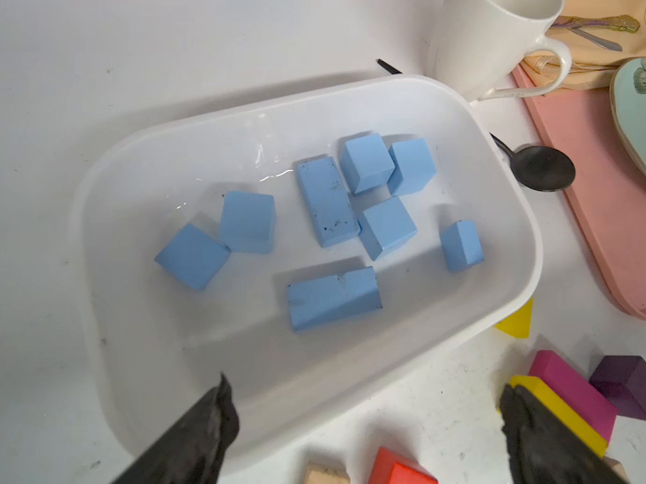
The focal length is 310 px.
Prompt: Which is the more faraway one, the spot at pixel (422, 32) or the spot at pixel (606, 457)?
Response: The spot at pixel (422, 32)

Prompt: depth of the spot at pixel (300, 417)
Use centimetres.
Response: 15.4 cm

Prompt: Figure out whether the spot at pixel (192, 60) or the spot at pixel (13, 406) is nearer the camera.
Response: The spot at pixel (13, 406)

Prompt: distance from the spot at pixel (13, 406) to the spot at pixel (192, 60) (centimetres)?
Response: 24.5 cm

Prompt: Does the gap between the lens and the spot at pixel (218, 10) exceed 70 cm?
Response: No

Prompt: What's the 3D distance the spot at pixel (300, 417) to the spot at pixel (606, 457) (centimetres)?
Response: 22.9 cm

Prompt: how far is the spot at pixel (226, 128) from the spot at pixel (422, 32) in real life
Use centimetres.
Response: 25.1 cm

Prompt: Camera distance of the spot at pixel (226, 128) (centimetres)?
Response: 19.5 cm

